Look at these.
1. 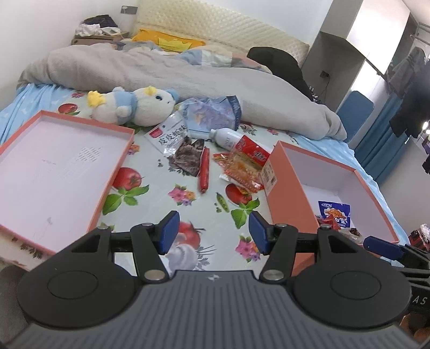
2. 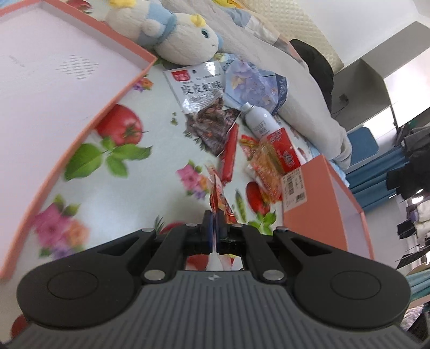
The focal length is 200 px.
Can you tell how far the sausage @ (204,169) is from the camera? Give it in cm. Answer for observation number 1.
46.6
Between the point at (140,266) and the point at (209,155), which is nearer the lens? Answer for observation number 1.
point at (140,266)
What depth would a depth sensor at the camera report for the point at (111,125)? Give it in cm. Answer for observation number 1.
45.0
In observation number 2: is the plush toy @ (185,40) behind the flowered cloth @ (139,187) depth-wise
yep
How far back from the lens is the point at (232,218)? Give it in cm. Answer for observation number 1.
40.7
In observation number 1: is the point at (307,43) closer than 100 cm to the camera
nope
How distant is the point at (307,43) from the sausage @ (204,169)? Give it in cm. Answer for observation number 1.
219.0
